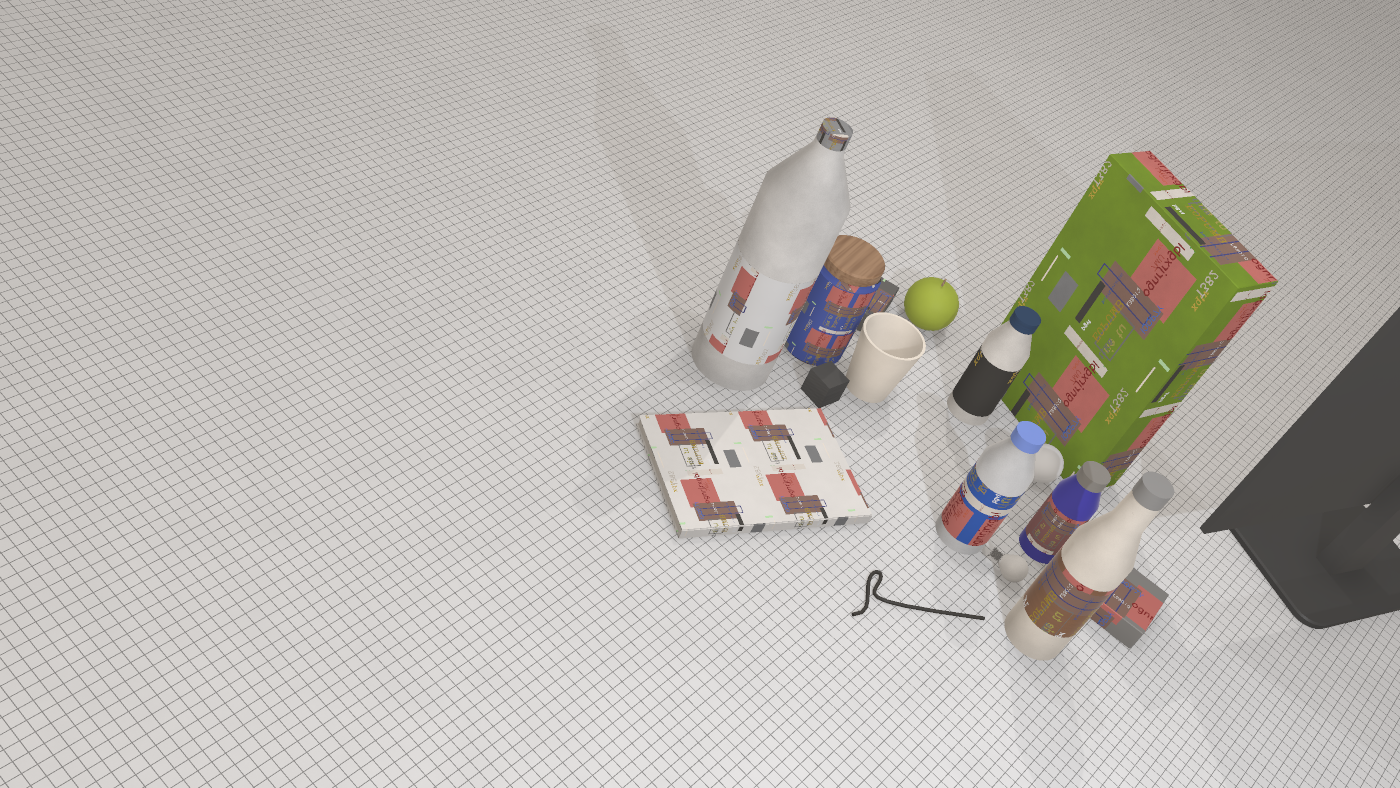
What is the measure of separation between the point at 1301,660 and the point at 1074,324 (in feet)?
1.373

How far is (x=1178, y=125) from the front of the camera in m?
2.181

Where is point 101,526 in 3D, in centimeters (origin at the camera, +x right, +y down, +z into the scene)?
(-48.0, 10.6, 109.7)

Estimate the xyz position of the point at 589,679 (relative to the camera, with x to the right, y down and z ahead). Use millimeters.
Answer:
(-92, 238, 1139)

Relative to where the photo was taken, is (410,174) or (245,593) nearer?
(245,593)

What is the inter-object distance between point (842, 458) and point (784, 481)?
0.081 m

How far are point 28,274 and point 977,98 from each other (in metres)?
1.335

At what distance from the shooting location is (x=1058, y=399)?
4.881ft

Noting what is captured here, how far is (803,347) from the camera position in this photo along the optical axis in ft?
4.860

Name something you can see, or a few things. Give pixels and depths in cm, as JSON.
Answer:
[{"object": "bottle", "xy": [990, 490], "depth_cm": 131.1}, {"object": "box", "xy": [1129, 313], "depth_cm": 138.9}]

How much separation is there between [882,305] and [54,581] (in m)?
0.910

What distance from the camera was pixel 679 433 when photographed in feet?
4.428

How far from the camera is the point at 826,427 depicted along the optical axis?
4.663 ft

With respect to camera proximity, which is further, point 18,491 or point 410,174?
point 410,174

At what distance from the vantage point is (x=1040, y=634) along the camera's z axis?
1.284 m

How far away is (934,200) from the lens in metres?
1.808

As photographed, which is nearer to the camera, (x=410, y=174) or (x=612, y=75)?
(x=410, y=174)

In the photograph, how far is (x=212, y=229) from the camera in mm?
1362
